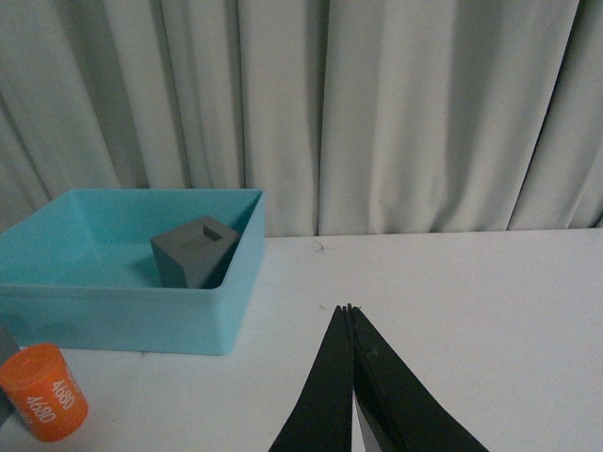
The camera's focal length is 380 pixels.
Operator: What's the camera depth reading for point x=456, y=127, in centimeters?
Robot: 54.5
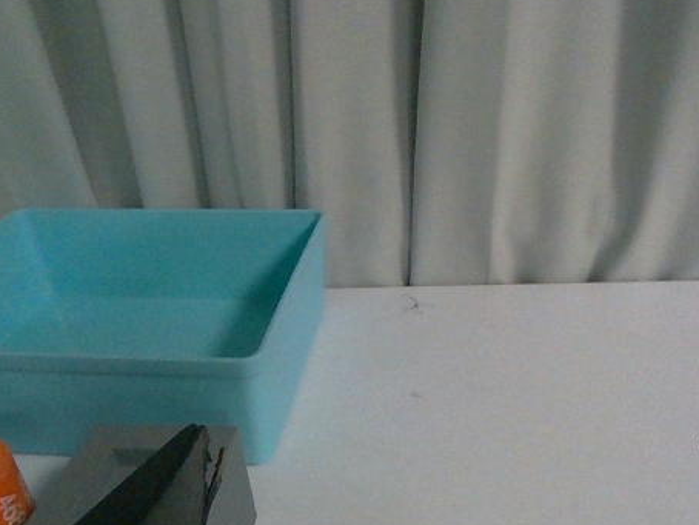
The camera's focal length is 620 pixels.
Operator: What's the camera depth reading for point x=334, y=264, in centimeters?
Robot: 63.9
